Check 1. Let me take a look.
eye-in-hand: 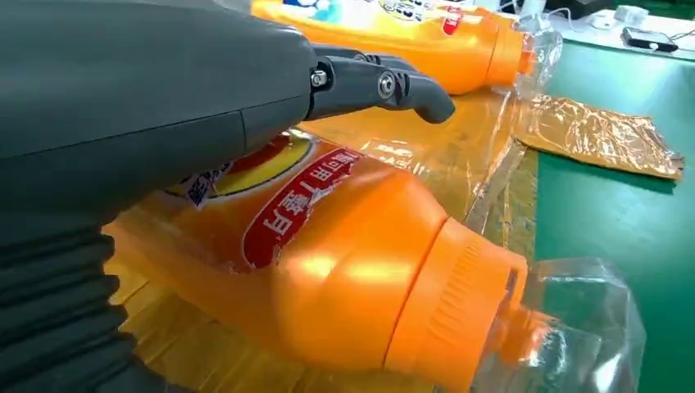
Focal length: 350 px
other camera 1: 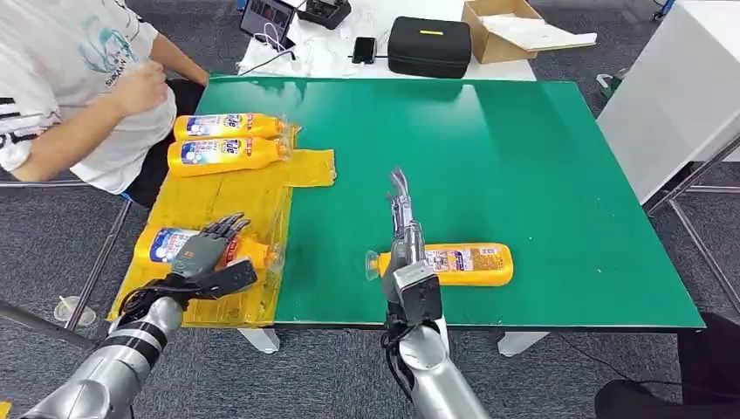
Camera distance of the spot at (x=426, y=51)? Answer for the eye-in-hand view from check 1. about 24.8 cm
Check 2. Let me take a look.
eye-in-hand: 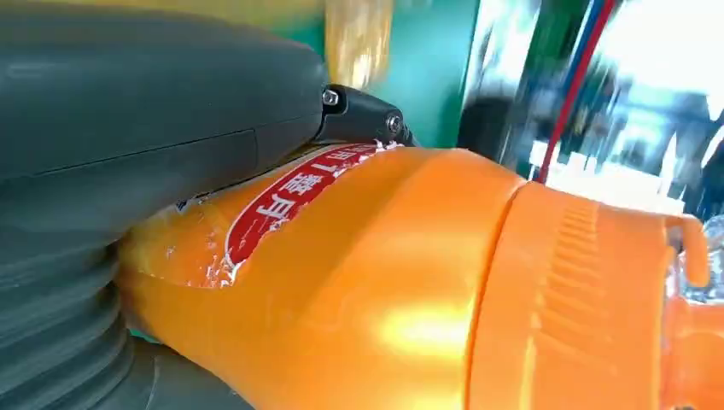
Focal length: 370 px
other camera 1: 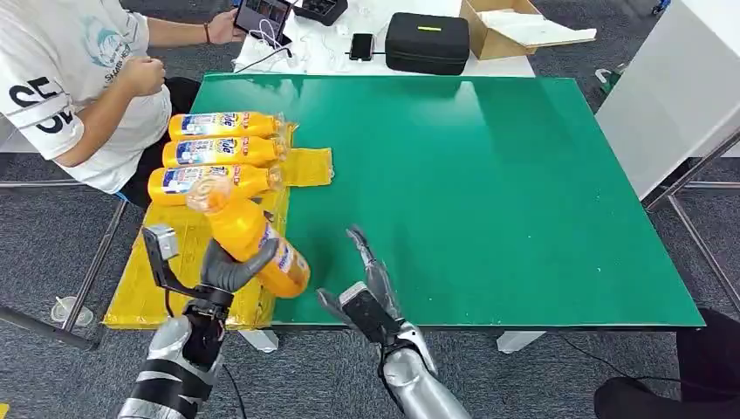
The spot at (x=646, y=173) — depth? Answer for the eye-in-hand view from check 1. about 20.6 cm
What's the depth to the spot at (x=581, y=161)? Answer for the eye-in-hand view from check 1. about 21.1 cm
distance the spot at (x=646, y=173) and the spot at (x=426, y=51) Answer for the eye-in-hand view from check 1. about 15.7 cm
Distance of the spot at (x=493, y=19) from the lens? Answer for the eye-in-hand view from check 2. about 76.9 cm
